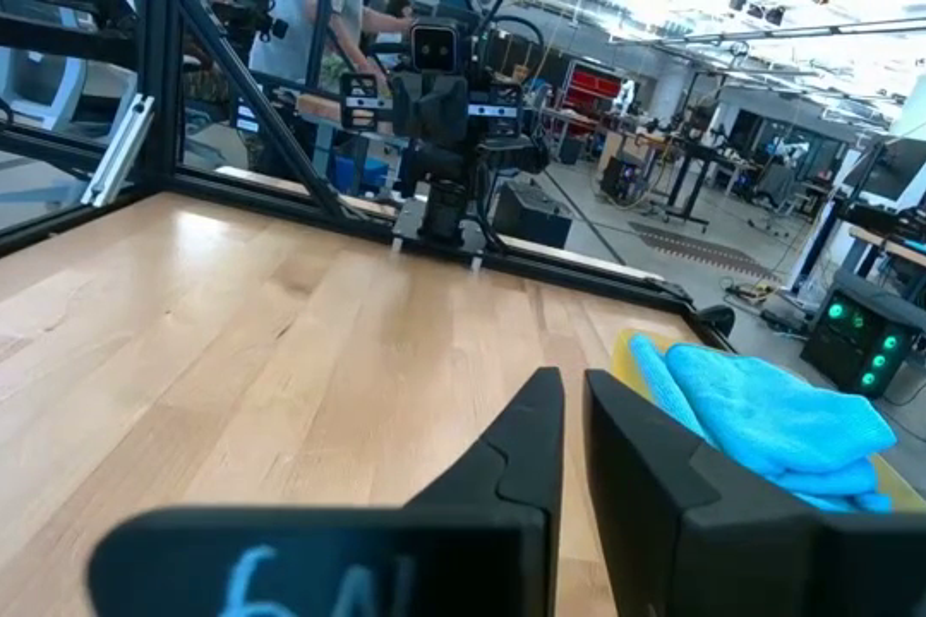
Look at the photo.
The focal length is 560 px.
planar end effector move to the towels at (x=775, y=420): Right by 0.158 meters, down by 0.141 meters.
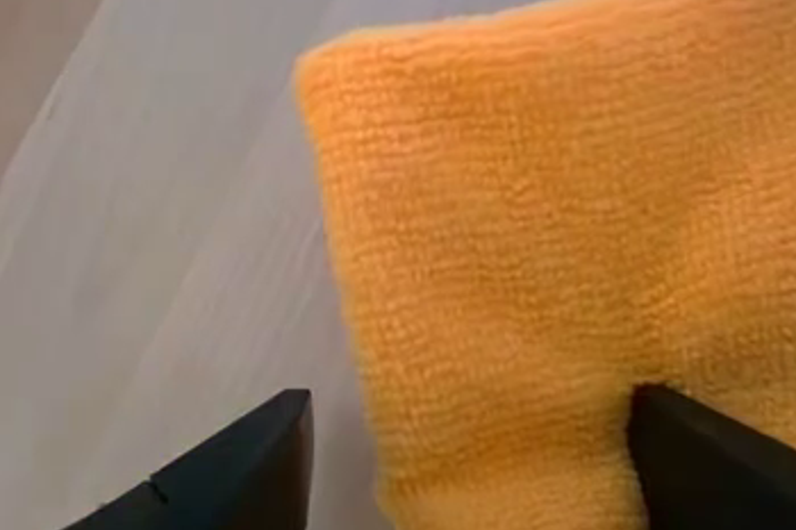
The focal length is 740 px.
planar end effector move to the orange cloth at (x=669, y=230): Right by 0.027 meters, up by 0.030 meters.
